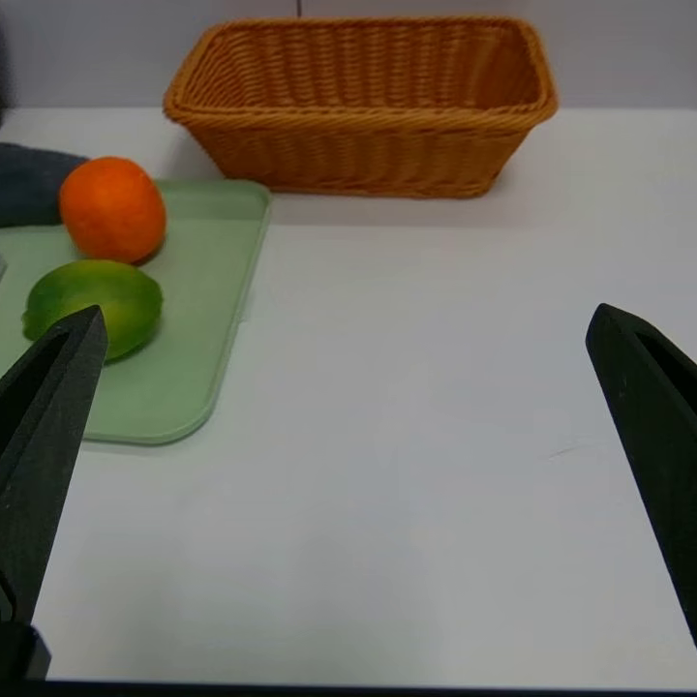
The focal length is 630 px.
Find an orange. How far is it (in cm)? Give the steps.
Location: (111, 204)
Edge pixels: (69, 234), (157, 190)
Apparent size = √((157 − 69)² + (234 − 190)²) = 98 px
Real size ≈ 6.9 cm
Depth = focal length × real size / apparent size = 630 × 6.9 / 98 = 44.4 cm
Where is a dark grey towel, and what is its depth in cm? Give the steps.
Location: (8, 177)
Edge pixels: (17, 144), (17, 226)
Apparent size = 226 − 144 = 82 px
Real size ≈ 6.4 cm
Depth = focal length × real size / apparent size = 630 × 6.4 / 82 = 49.2 cm
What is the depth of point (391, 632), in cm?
28.4
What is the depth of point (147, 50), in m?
0.623
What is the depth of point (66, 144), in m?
0.620
